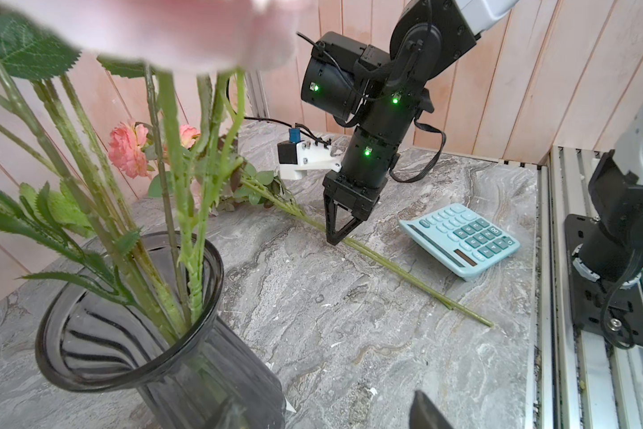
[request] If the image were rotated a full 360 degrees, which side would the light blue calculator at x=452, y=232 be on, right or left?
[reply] Right.
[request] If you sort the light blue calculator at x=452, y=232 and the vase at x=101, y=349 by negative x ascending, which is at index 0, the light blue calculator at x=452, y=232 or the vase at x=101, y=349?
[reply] The light blue calculator.
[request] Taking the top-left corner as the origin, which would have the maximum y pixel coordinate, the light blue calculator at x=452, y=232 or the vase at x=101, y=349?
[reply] The vase.
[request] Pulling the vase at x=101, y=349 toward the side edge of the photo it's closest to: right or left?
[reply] Left.
